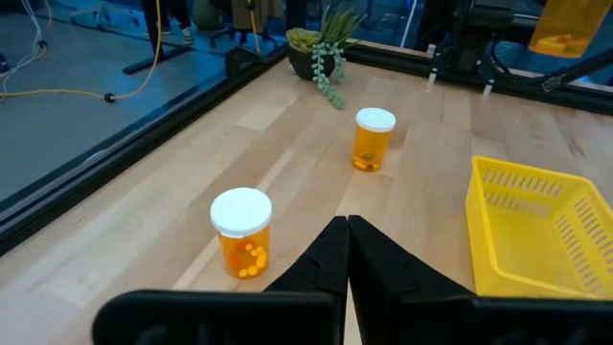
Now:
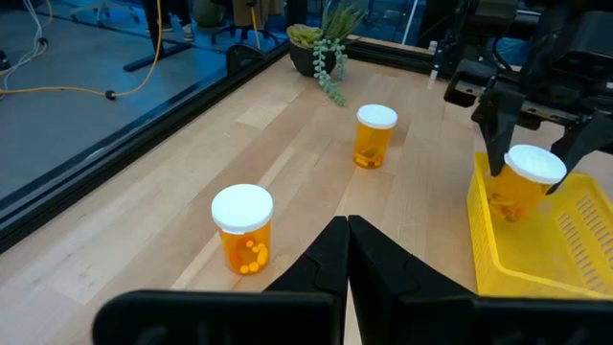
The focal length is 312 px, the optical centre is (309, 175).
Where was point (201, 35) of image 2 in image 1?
[200, 38]
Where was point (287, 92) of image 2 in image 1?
[286, 95]
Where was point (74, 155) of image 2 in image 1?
[73, 158]
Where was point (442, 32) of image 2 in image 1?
[440, 35]
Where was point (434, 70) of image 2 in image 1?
[432, 73]
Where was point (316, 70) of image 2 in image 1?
[315, 73]
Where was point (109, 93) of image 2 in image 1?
[108, 96]
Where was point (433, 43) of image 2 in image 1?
[431, 46]
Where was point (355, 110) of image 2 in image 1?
[354, 113]
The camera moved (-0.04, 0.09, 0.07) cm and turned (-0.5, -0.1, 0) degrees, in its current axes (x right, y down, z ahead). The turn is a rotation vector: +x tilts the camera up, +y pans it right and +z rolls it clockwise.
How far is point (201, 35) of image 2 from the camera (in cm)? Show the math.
Same point in image 1: (200, 38)
Lens distortion: small
Corrected for the turn = (200, 38) rotated by (0.5, 0.1, 0) degrees = (200, 35)
Disparity in x = 200 - 201 = -1 px, too small to triangulate
Depth by eye ~ 342.9 cm
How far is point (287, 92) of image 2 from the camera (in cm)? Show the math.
Same point in image 1: (286, 95)
Lens distortion: small
Corrected for the turn = (286, 95) rotated by (0.5, 0.1, 0) degrees = (286, 92)
Disparity in x = 286 - 287 = -1 px, too small to triangulate
Depth by eye ~ 53.8 cm
